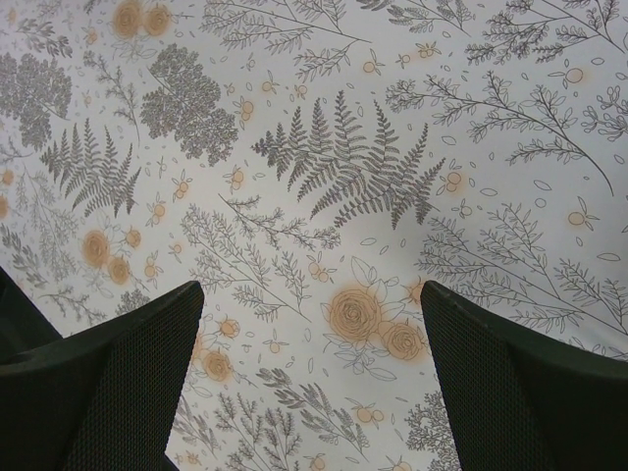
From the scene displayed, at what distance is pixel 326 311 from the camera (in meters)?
0.31

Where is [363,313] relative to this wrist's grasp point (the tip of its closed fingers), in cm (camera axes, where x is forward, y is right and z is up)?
(14.5, 3.9, -3.7)

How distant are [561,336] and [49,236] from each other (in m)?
0.50

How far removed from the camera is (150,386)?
0.10 meters

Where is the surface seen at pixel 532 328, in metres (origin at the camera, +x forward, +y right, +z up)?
(0.250, 0.143, -0.058)

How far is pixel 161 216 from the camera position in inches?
14.60

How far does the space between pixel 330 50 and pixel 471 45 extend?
0.342 feet

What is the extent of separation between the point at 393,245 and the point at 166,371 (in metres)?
0.20

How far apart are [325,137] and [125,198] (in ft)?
0.72

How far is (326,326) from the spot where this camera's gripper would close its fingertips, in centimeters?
16.5

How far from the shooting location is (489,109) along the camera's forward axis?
0.26 metres

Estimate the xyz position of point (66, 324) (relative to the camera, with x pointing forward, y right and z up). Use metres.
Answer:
(0.428, -0.278, -0.095)

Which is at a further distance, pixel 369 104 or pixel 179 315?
pixel 369 104

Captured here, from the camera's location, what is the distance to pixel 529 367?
0.246 feet

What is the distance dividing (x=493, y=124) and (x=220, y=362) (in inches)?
11.52

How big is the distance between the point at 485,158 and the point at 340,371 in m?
0.19

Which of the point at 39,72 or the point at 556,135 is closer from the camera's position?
the point at 556,135

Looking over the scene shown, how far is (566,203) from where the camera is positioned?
24.2 cm

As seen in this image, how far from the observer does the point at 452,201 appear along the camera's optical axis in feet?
0.88

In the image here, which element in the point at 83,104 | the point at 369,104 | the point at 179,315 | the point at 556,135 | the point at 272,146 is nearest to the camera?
the point at 179,315

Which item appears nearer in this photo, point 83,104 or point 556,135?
point 556,135

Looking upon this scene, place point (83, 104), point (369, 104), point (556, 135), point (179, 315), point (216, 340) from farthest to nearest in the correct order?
point (83, 104) → point (216, 340) → point (369, 104) → point (556, 135) → point (179, 315)

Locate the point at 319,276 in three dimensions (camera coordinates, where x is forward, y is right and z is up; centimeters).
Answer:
(30.8, 0.4, -2.9)

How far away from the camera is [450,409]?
11.8cm

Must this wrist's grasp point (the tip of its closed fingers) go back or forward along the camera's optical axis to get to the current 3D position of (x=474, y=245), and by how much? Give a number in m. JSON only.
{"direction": "forward", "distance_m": 0.114}

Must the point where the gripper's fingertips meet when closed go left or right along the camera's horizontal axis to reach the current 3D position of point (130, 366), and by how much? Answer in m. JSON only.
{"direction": "left", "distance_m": 0.043}

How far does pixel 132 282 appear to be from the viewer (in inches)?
15.22
